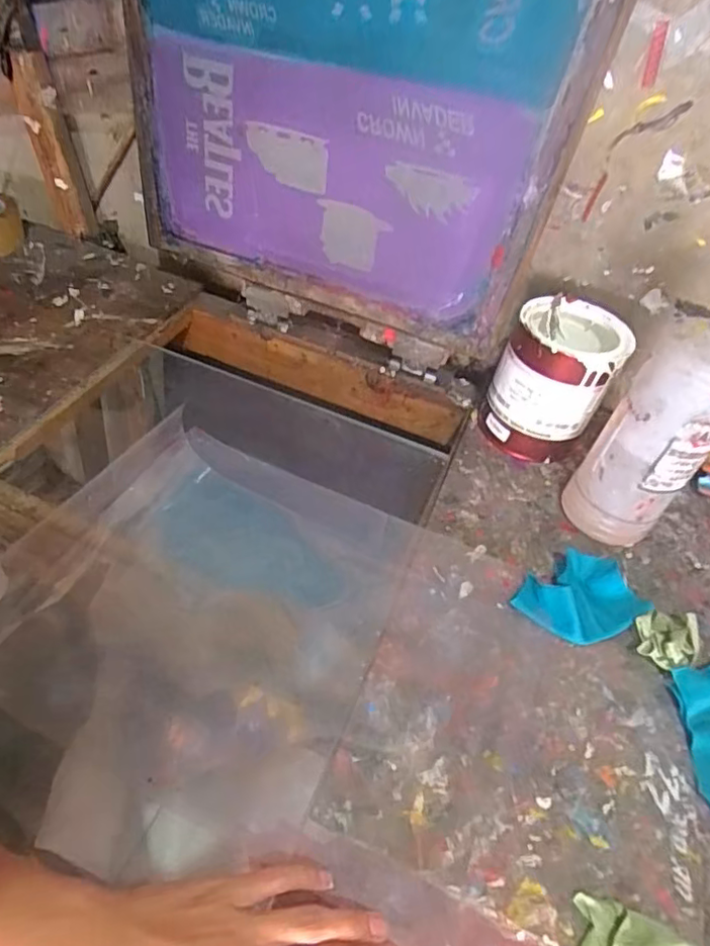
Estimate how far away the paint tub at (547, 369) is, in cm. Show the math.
Endpoints: (596, 304), (503, 451)
True size: about 18.4 cm
Size in pixels = sqrt((596 - 503)^2 + (451 - 304)^2) = 174 px
Focal length: about 610 px
Distance from the camera = focal length * true size / size in pixels = 610 * 18.4 / 174 = 64.5 cm
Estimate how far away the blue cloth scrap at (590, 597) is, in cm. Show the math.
Endpoints: (535, 624), (613, 559)
True size: about 8.6 cm
Size in pixels = sqrt((613 - 535)^2 + (624 - 559)^2) = 102 px
Distance from the camera = focal length * true size / size in pixels = 610 * 8.6 / 102 = 51.4 cm
